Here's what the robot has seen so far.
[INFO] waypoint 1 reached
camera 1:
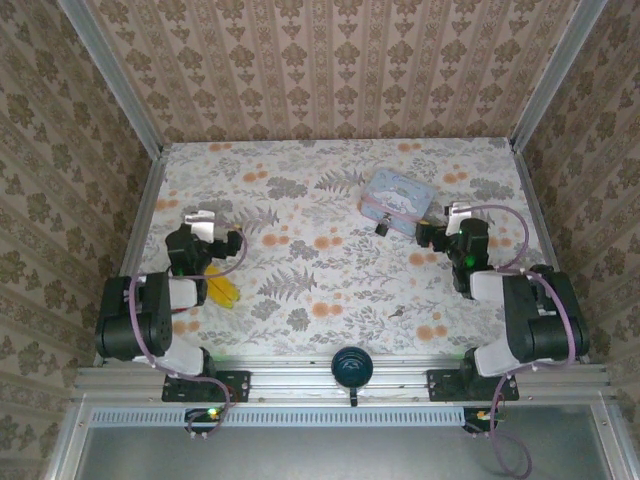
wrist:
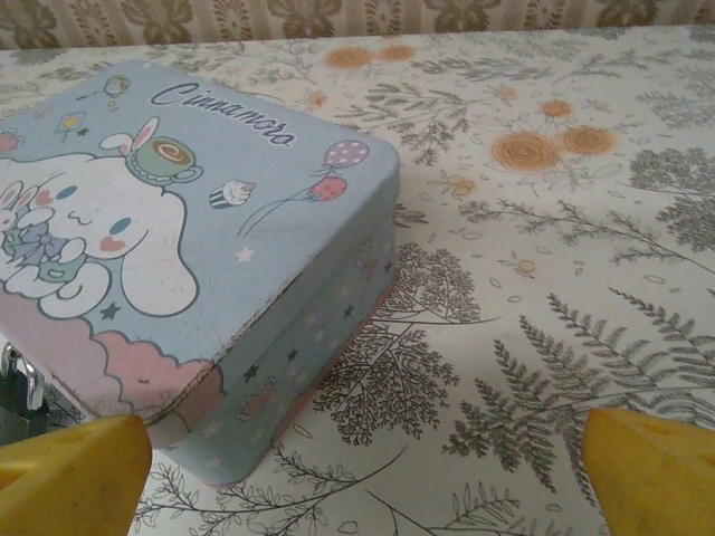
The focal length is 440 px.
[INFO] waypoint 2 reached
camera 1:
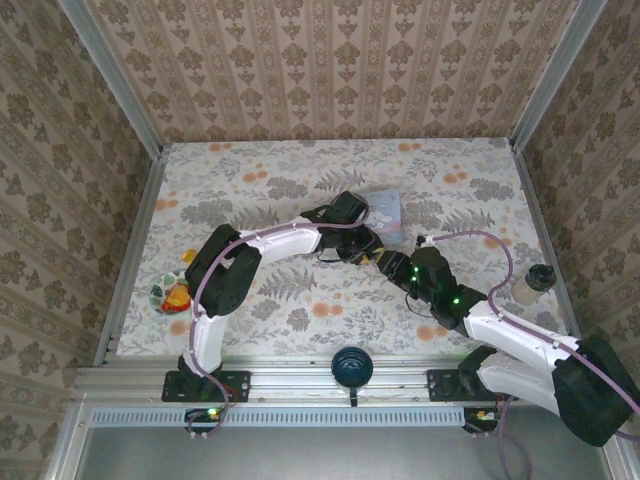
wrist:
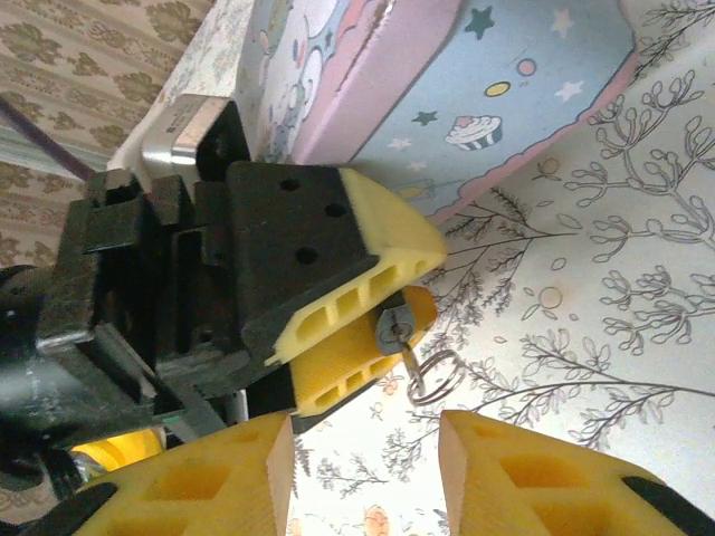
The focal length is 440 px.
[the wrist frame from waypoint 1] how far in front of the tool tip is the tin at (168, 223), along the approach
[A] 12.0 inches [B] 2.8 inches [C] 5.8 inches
[B]
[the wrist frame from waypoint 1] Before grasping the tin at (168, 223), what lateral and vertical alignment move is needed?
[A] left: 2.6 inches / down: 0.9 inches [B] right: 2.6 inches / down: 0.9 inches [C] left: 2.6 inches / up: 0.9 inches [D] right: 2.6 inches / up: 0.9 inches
[C]
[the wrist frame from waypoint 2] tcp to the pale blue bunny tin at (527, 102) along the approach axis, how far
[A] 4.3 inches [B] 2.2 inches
[B]
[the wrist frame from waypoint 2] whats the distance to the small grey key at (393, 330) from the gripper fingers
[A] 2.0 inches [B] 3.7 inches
[A]
